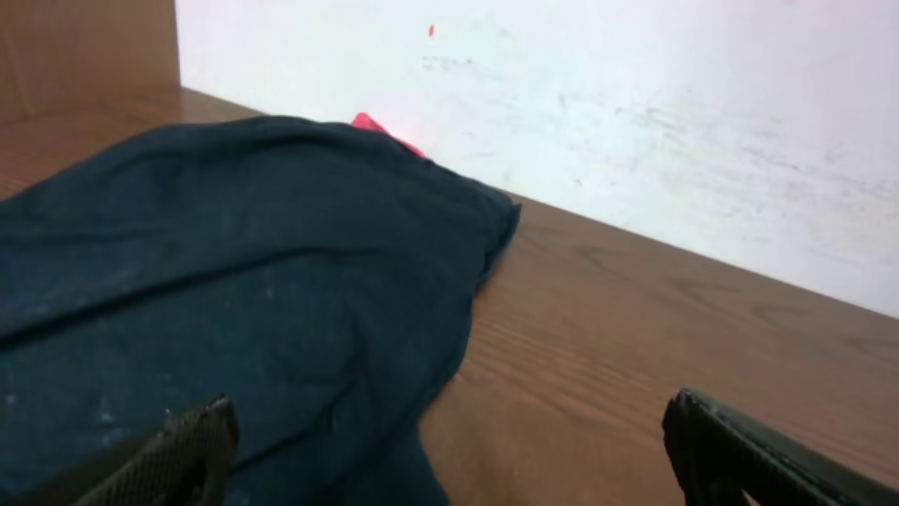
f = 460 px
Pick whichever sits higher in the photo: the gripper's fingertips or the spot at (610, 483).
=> the gripper's fingertips
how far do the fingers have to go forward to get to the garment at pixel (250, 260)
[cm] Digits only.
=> 15.5
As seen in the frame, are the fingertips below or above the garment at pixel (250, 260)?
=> below
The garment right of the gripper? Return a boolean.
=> false
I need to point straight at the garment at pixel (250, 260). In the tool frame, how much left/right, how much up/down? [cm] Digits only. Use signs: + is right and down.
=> (-11.3, 4.3)
